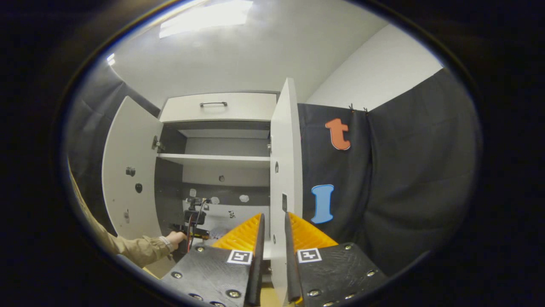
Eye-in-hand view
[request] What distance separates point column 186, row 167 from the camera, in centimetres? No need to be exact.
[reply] 68 centimetres
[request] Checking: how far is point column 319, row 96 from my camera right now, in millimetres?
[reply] 2155 millimetres
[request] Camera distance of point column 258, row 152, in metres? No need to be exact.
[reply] 0.76 metres
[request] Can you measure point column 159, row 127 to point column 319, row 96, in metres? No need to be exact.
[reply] 2.42 metres
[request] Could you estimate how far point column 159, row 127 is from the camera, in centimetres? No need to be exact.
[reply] 42 centimetres
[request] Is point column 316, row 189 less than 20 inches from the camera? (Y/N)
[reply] N
